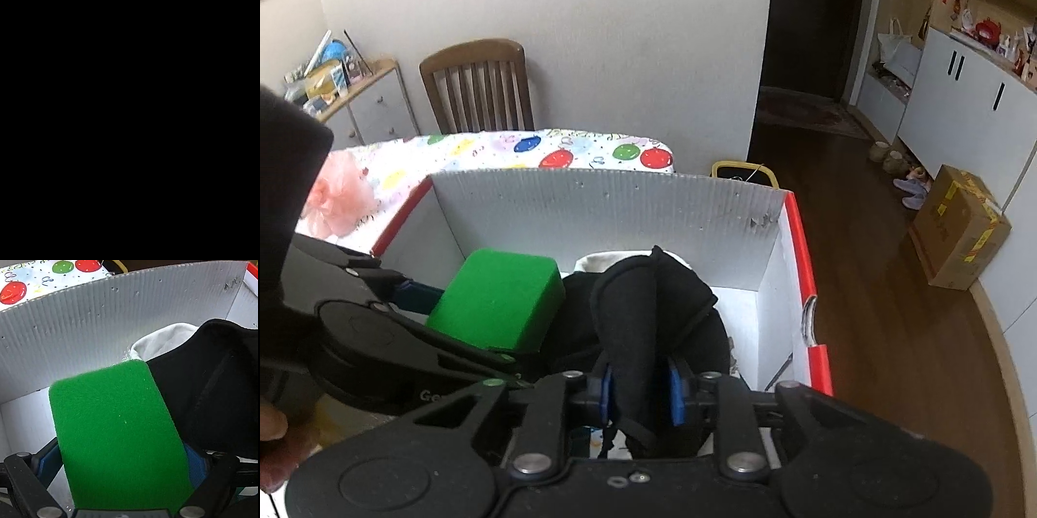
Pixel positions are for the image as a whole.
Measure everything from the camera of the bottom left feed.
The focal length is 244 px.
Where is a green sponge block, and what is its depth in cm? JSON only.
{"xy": [120, 433], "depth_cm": 12.4}
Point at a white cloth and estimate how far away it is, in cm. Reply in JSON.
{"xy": [165, 342], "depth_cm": 22.1}
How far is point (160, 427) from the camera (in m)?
0.125
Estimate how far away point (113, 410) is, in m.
0.131
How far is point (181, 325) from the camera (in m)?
0.220
